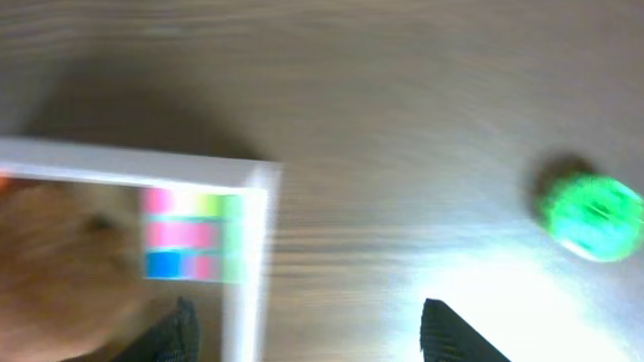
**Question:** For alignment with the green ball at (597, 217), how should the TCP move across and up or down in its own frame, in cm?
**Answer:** right 18.8 cm, down 5.1 cm

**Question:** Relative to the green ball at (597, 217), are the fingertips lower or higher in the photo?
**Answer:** lower

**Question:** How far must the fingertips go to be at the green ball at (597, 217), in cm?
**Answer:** approx 24.1 cm

